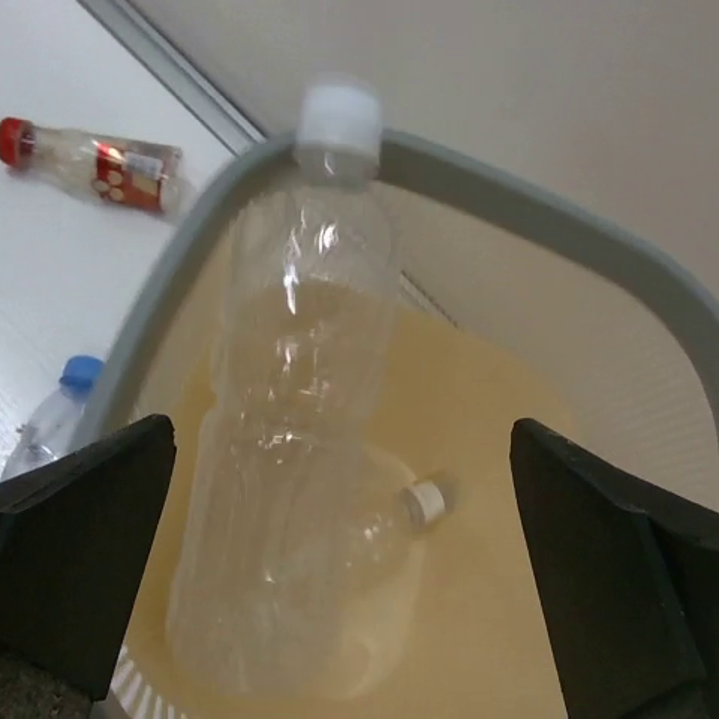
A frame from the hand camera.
**Quick one: fingertip distance to the bin near 709,361?**
20.4 cm

